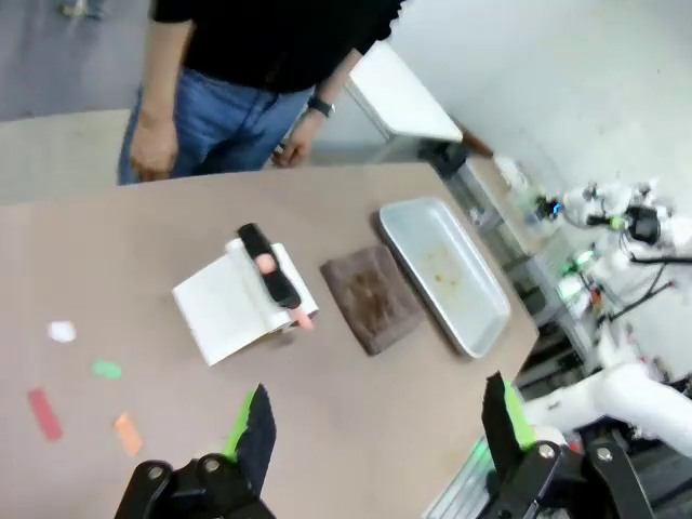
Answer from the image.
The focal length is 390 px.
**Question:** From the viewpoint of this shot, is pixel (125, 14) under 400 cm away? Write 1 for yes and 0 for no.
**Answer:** 1

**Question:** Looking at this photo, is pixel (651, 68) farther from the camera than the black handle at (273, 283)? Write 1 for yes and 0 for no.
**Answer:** 1

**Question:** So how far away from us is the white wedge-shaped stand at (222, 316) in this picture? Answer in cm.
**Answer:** 42.5 cm

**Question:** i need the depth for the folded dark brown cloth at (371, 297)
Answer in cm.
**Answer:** 63.8 cm

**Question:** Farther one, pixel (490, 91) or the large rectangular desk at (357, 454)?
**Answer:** pixel (490, 91)

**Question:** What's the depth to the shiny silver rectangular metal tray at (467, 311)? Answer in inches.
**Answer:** 32.4 in

